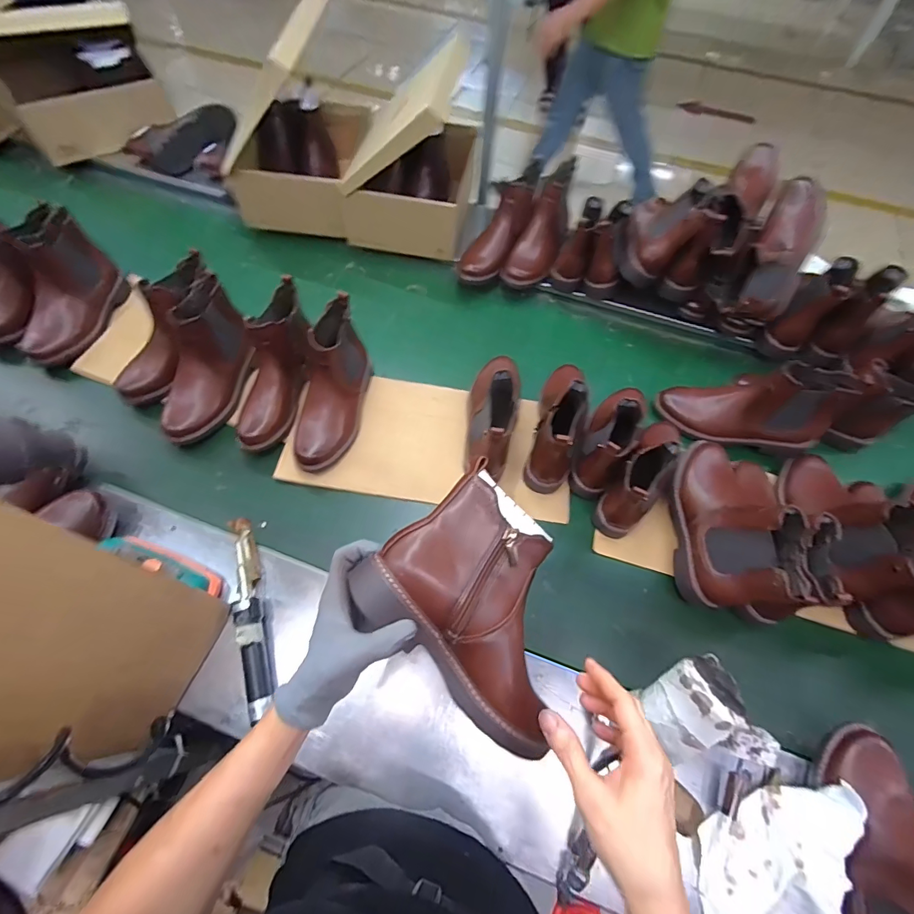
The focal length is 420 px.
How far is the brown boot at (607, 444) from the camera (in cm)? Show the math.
Edge pixels: (631, 387), (584, 498)
Real span ≈ 20.9 cm
Span in pixels = √((631 − 584)² + (498 − 387)²) = 121 px
Distance = focal length × real span / span in pixels = 420 × 20.9 / 121 = 72.5 cm
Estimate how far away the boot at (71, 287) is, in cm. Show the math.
Edge pixels: (61, 206), (61, 366)
Real span ≈ 32.4 cm
Span in pixels = 366 − 206 = 160 px
Distance = focal length × real span / span in pixels = 420 × 32.4 / 160 = 85.0 cm
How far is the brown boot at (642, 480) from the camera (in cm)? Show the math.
Edge pixels: (676, 428), (604, 536)
Real span ≈ 21.2 cm
Span in pixels = √((676 − 604)² + (536 − 428)²) = 130 px
Distance = focal length × real span / span in pixels = 420 × 21.2 / 130 = 68.5 cm
